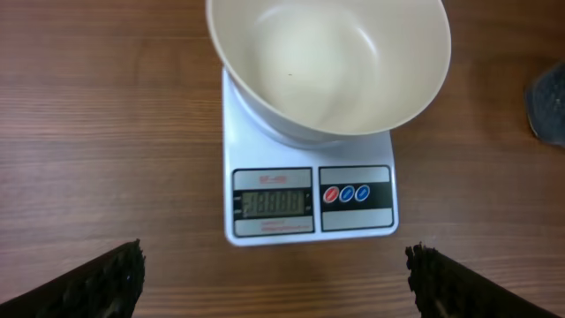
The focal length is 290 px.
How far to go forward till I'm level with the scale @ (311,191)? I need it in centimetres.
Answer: 13.6
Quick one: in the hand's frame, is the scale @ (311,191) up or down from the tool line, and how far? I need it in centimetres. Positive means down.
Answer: 5.9
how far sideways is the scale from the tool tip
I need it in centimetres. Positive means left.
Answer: -2.4
